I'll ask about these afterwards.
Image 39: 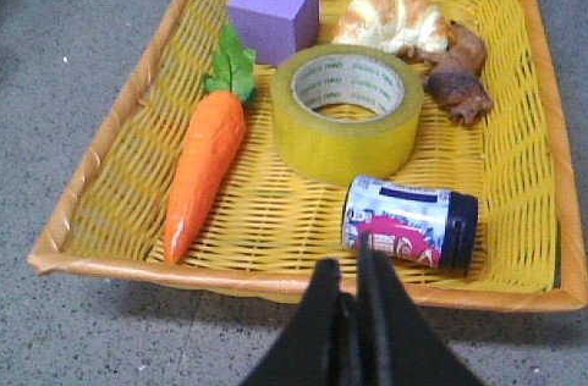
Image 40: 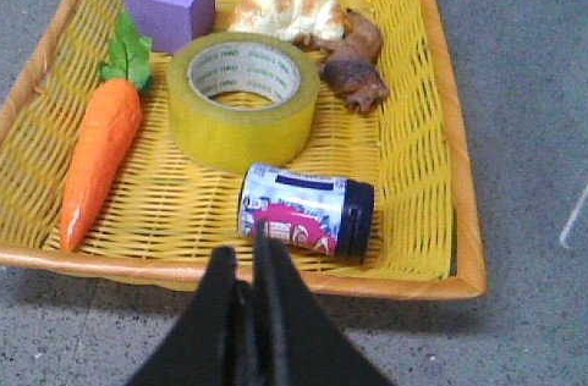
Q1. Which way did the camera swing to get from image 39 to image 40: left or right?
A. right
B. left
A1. A.

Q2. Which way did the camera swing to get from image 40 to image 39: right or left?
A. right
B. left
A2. B.

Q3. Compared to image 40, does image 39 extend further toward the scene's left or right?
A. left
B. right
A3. A.

